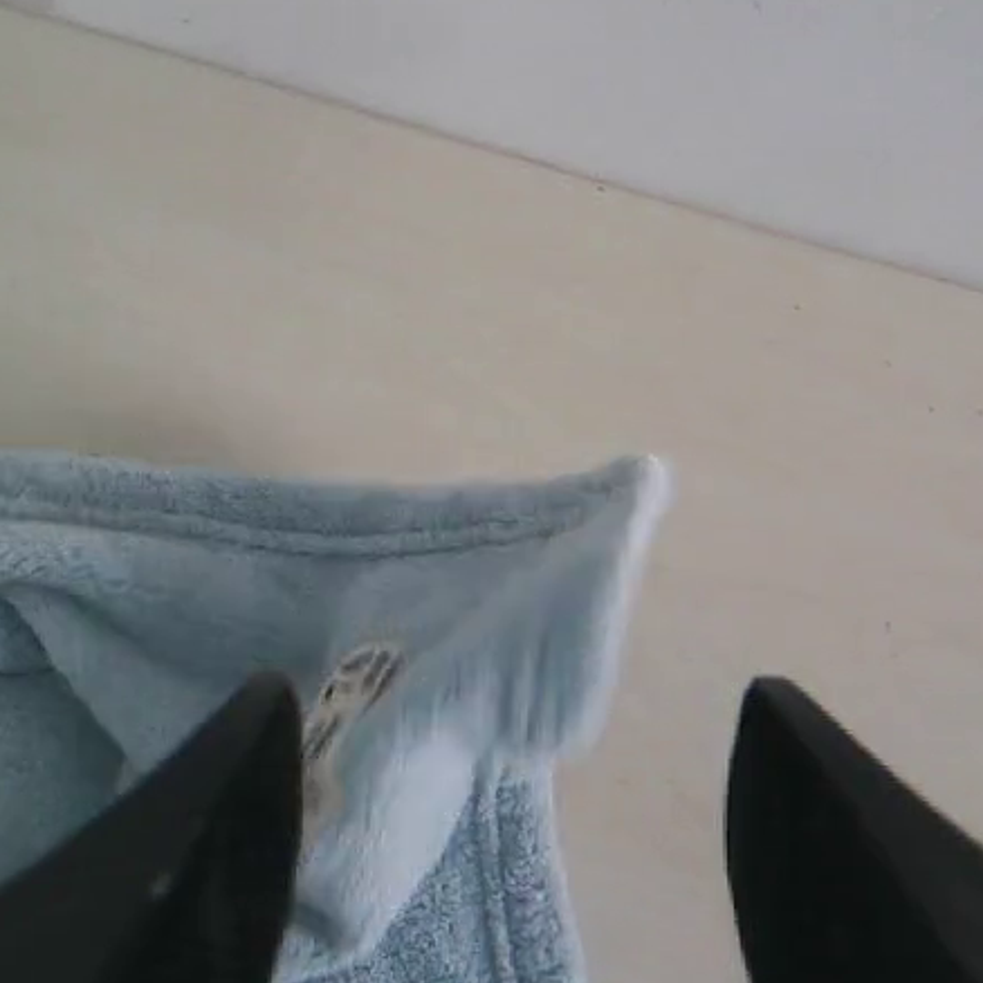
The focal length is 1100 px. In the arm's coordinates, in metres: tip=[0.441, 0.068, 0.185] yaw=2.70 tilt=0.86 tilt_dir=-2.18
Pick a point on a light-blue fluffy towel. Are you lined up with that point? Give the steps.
Light-blue fluffy towel: pixel (37, 618)
Where the gripper would land if lowered straight down: (367, 928)
Gap right in the image: about -0.090 m
Gap up in the image: about 0.069 m
Image right, in the arm's axes = (cos(yaw), sin(yaw)) = (cos(2.70), sin(2.70)) = (-0.904, 0.427)
Image up, in the arm's axes = (-sin(yaw), cos(yaw)) = (-0.427, -0.904)
Move = gap right * image right + gap up * image up = -0.090 * (-0.904, 0.427) + 0.069 * (-0.427, -0.904) = (0.052, -0.101) m
New position = tip + move = (0.441, 0.068) + (0.052, -0.101) = (0.493, -0.033) m
Length of the move = sqrt(0.052^2 + (-0.101)^2) = 0.114 m
Lined up (within 0.02 m)? 0.114 >= 0.02, so no
